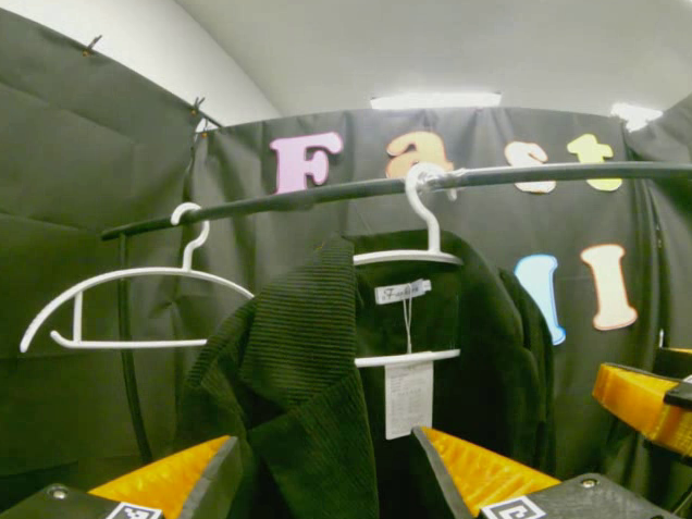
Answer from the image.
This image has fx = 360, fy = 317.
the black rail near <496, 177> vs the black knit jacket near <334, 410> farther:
black rail
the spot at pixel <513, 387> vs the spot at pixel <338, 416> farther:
spot at pixel <513, 387>
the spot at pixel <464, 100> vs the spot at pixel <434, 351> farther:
spot at pixel <464, 100>
